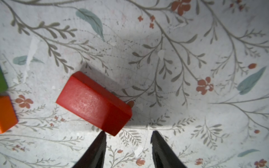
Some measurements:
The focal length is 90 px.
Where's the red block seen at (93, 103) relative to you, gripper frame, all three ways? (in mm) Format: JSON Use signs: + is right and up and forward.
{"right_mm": -32, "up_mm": 38, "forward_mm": 1}
